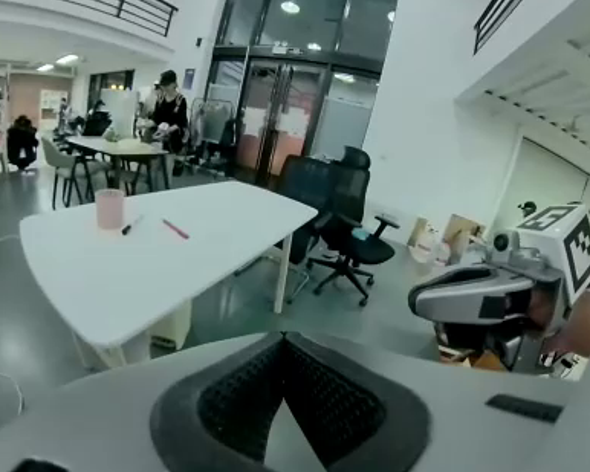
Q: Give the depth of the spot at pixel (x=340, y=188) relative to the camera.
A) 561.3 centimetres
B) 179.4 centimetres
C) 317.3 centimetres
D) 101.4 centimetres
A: B
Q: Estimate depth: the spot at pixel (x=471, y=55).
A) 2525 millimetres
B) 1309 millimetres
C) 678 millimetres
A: A
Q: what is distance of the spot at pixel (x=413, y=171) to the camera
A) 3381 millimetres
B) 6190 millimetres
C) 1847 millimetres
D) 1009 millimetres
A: A
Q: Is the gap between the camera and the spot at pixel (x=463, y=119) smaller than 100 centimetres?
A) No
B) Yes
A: A
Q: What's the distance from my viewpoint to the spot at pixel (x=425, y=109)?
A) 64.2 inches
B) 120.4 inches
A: B
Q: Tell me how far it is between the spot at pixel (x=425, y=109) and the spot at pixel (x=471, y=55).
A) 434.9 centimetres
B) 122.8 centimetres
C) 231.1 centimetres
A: B
